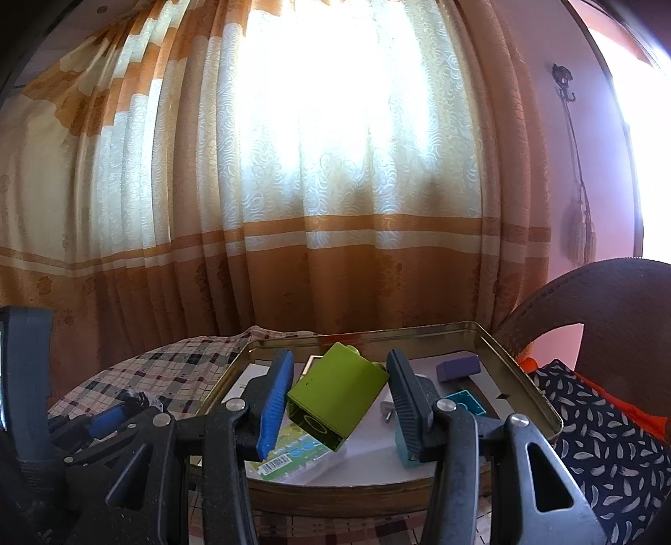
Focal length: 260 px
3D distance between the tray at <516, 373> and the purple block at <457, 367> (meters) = 0.063
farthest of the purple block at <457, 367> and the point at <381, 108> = point at <381, 108>
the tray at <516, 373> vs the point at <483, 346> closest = tray at <516, 373>
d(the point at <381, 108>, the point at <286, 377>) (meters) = 0.501
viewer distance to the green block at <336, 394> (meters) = 0.096
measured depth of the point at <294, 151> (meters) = 0.520
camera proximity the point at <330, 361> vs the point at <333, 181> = point at <330, 361>
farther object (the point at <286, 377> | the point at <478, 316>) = point at <478, 316>
